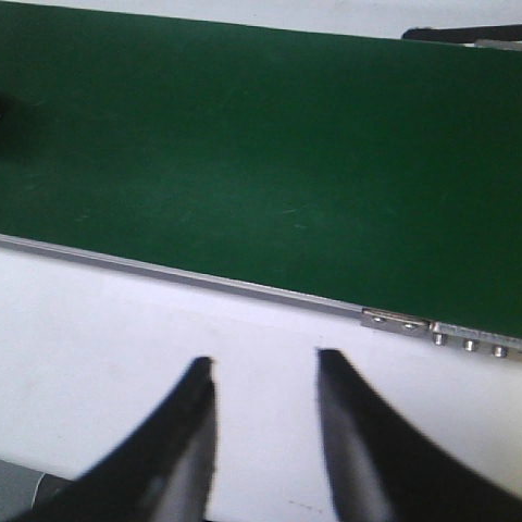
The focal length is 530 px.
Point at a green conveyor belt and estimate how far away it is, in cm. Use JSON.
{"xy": [425, 179], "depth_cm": 27.9}
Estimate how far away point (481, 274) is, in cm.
26.5
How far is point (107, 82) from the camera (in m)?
0.320
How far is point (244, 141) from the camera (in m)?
0.299
